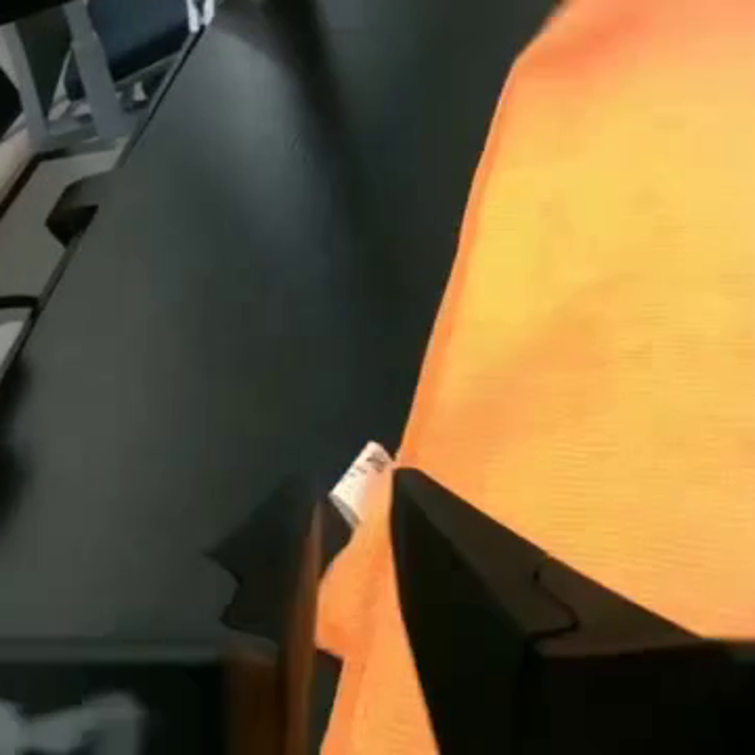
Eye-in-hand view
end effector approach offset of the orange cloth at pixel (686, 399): 0.06 metres.
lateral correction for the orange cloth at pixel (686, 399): Right.
